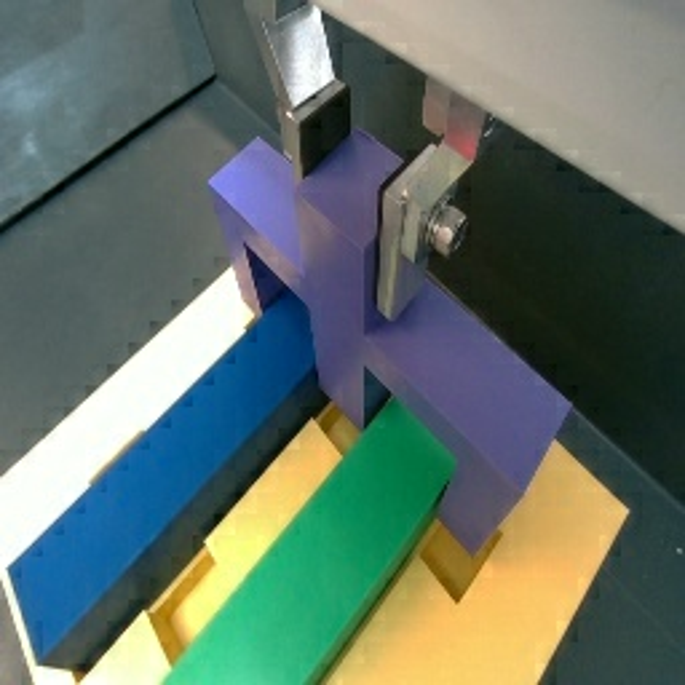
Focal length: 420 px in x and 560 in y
At what distance from the camera does the surface at (247, 509) appear? I'd estimate 20.1 centimetres.
Estimate, in the real 3D scene, the distance from the surface at (266, 36) to the surface at (400, 531). Looks like 13.8 centimetres.
Compute the depth of the surface at (266, 36) in camera coordinates. About 11.7 centimetres from the camera.
Which one is farther, camera-wise: the surface at (442, 193) or the surface at (400, 531)? Farther: the surface at (400, 531)
Distance of the surface at (215, 662) from the lens? It's roughly 15.1 centimetres from the lens.
Now find how far the surface at (215, 662) is from the surface at (247, 509). About 5.7 centimetres, straight-line.
Compute the norm of the vector from the surface at (346, 113) to the surface at (595, 105). They're about 8.9 centimetres apart.
